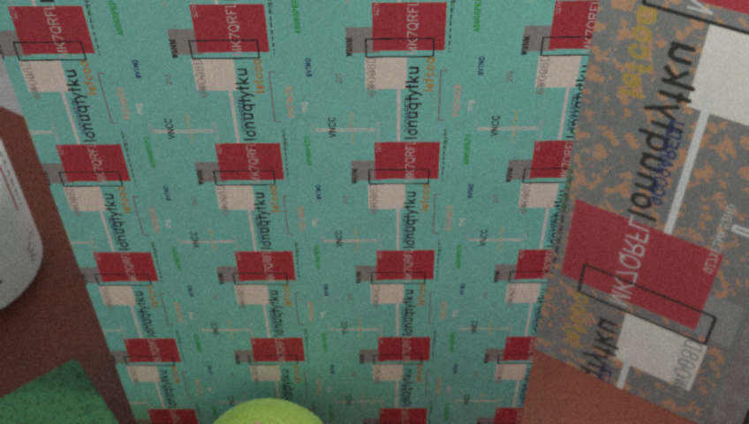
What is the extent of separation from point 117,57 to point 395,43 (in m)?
0.088

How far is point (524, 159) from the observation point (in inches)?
12.44

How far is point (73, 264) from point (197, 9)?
28.6 centimetres

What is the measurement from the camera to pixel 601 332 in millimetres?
670

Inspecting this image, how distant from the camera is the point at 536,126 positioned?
30.6 cm

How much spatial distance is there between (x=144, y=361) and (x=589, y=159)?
0.310m

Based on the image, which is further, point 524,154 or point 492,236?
point 492,236

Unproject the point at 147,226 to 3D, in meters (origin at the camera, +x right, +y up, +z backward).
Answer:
(-0.085, -0.005, -0.341)

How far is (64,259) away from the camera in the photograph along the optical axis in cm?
52.1

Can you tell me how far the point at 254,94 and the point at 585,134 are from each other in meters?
0.316

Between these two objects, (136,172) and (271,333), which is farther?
(271,333)

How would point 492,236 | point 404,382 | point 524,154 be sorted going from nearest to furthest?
point 524,154 < point 492,236 < point 404,382

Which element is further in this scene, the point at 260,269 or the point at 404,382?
the point at 404,382

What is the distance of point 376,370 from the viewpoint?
1.331ft

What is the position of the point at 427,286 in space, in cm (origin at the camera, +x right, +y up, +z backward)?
(2.1, -3.0, -36.5)

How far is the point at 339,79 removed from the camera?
292mm

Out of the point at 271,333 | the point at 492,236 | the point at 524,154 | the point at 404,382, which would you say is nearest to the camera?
the point at 524,154

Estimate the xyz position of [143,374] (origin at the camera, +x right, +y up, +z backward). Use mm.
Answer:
(-104, -73, -408)

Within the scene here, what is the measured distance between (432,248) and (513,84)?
3.21 inches

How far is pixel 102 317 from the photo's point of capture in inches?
14.94

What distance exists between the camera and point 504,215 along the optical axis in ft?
1.101

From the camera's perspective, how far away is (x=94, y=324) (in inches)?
19.18

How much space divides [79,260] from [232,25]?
0.425 feet
